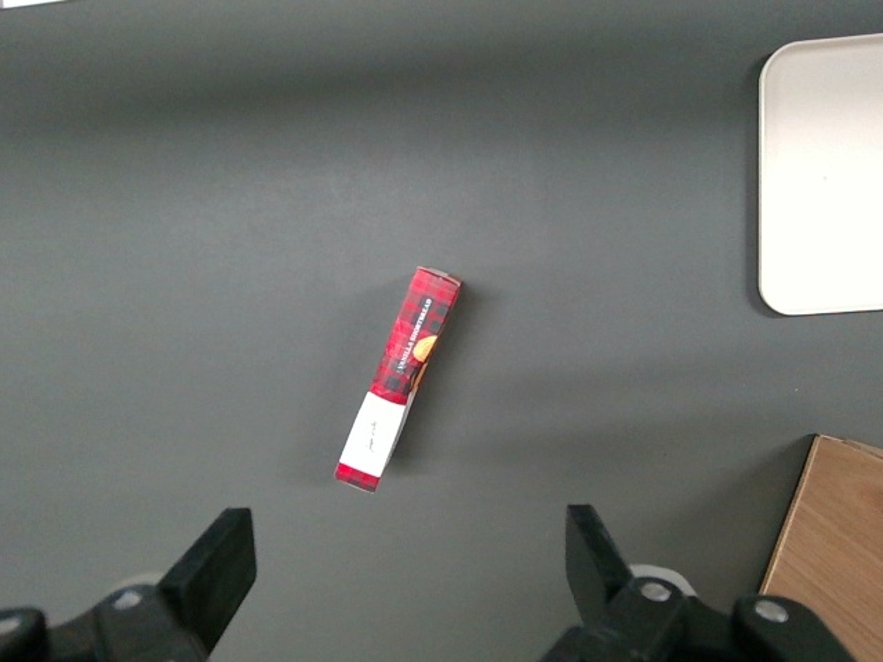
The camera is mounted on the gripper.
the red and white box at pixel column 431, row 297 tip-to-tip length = 22.0 centimeters
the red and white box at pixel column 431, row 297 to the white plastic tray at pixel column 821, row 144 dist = 41.6 centimeters
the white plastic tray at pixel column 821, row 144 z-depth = 52.4 centimeters
